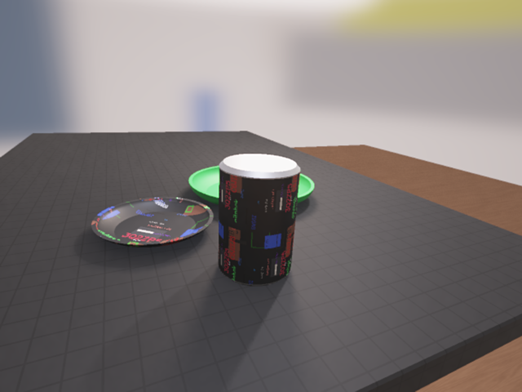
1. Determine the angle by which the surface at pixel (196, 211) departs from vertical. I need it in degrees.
56 deg.
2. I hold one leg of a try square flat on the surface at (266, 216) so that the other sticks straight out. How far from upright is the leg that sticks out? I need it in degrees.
90 deg.
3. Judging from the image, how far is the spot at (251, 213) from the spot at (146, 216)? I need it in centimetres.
21 centimeters.
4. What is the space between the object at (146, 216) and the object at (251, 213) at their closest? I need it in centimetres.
4 centimeters.
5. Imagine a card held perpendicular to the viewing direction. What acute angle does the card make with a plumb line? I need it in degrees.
20 deg.
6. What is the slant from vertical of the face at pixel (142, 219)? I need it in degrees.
90 deg.
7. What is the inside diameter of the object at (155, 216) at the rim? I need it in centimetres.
13 centimeters.
